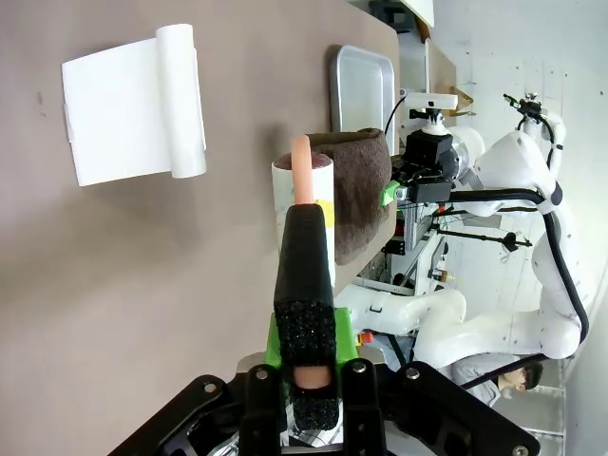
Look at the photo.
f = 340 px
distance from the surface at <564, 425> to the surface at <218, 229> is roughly 418cm
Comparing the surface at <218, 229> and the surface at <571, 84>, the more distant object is the surface at <571, 84>.
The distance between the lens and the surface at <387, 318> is 91cm.
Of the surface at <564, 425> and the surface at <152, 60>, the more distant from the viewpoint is the surface at <564, 425>.
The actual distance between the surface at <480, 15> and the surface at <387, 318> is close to 368cm.
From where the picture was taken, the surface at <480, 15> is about 282cm away.
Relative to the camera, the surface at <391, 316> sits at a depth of 91cm.
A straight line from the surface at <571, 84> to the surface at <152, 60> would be 401cm long.
